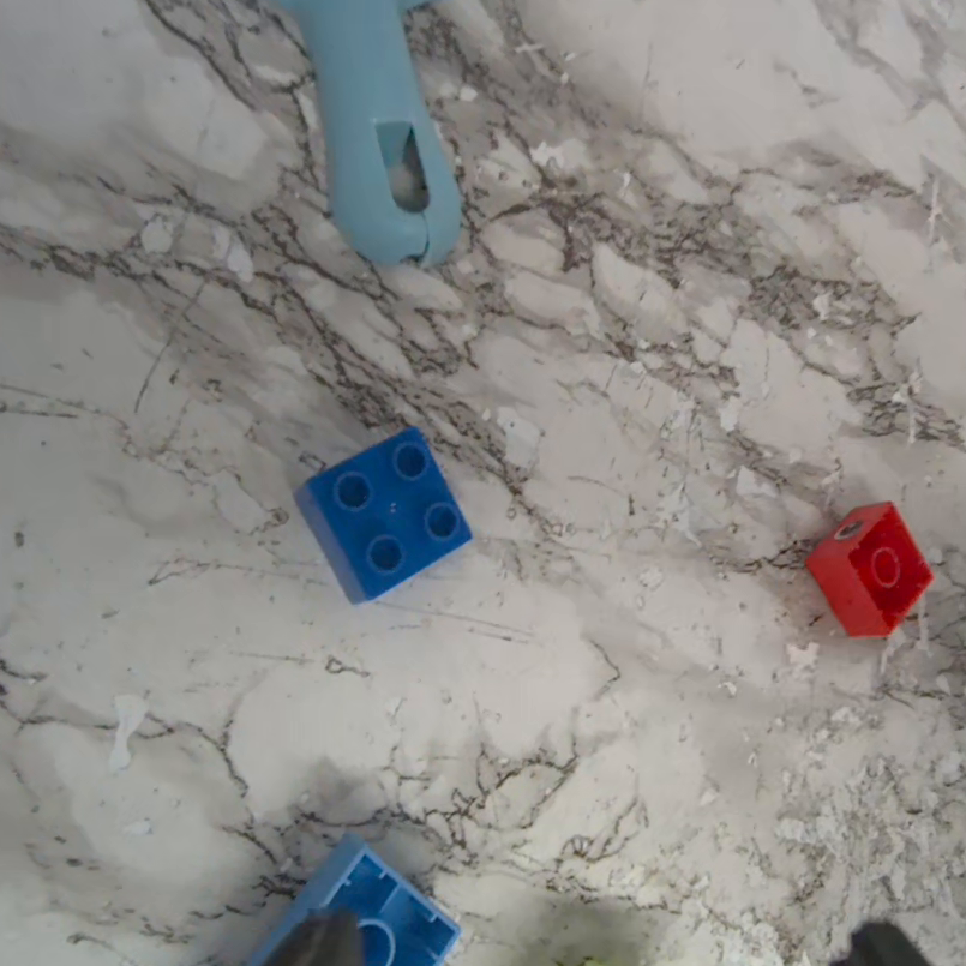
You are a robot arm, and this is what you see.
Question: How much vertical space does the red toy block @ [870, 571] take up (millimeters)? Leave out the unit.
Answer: 23

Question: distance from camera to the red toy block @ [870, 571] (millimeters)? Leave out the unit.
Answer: 274

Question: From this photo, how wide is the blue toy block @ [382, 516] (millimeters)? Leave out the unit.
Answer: 33

